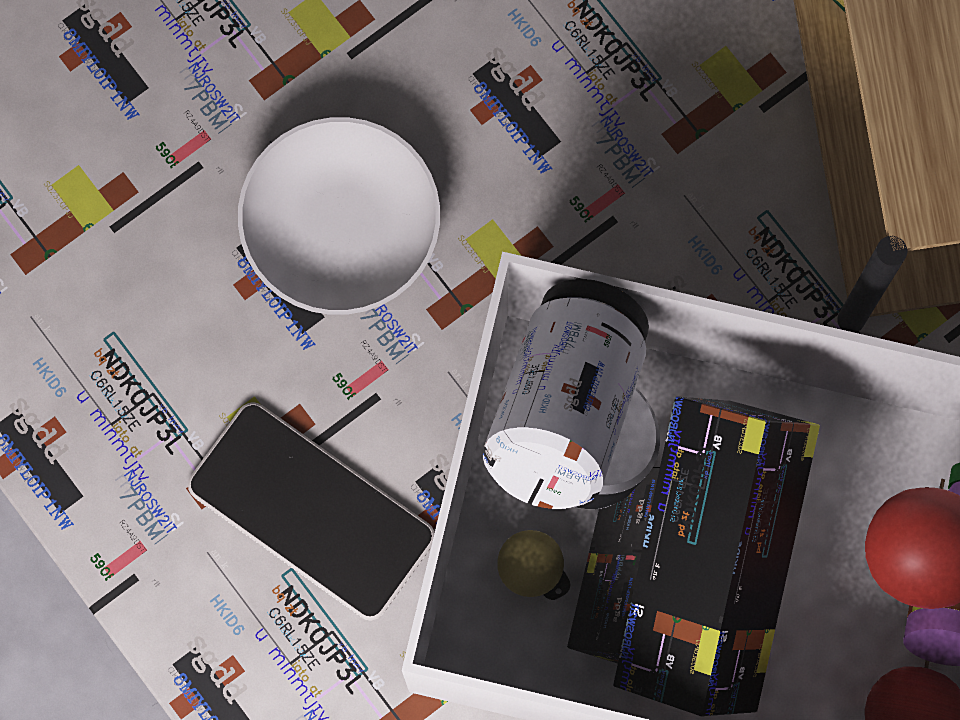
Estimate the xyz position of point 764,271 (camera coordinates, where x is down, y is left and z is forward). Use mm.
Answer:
(-58, -188, 2033)

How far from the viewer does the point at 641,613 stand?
187.2 cm

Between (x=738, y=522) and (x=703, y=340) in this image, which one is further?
(x=703, y=340)

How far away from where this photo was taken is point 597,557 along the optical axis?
1949mm

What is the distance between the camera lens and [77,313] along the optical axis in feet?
6.660

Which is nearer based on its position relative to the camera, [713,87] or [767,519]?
[767,519]

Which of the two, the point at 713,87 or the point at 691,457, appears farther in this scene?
the point at 713,87

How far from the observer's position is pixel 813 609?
6.528 feet

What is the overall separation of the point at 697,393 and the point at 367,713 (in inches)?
11.79

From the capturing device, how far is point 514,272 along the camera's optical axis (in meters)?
1.888

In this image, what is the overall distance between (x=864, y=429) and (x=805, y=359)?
9.8 cm

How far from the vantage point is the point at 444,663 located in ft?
6.510

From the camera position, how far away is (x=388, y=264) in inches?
79.85

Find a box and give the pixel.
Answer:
[715,556]

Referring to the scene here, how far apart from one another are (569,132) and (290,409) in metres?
0.262

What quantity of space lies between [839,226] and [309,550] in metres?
0.409

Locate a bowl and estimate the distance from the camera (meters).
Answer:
(338, 216), 2.037 meters

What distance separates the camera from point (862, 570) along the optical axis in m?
1.994

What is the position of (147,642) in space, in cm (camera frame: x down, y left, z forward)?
(18.3, 21.5, 199.0)
